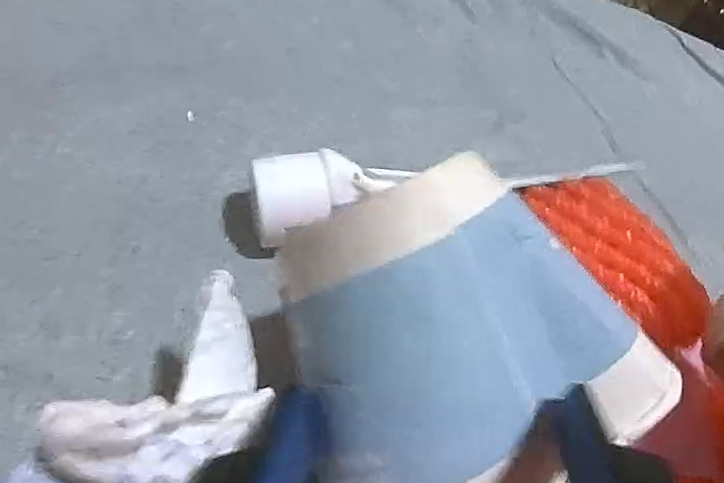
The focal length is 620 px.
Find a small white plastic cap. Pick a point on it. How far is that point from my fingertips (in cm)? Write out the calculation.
Where the fingertips would meet: pixel (435, 414), depth: about 13.1 cm
Small white plastic cap: pixel (293, 187), depth: about 17.5 cm
Forward = object depth - fingertip depth = 17.5 - 13.1 = 4.4 cm
Right of the fingertips: about -4.1 cm
Down from the fingertips: about -5.3 cm
Distance = sqrt(forward^2 + right^2 + down^2) = sqrt(4.4^2 + (-4.1)^2 + (-5.3)^2) = 8.0 cm
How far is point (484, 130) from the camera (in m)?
0.266
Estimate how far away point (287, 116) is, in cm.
23.1
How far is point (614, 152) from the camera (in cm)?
28.9
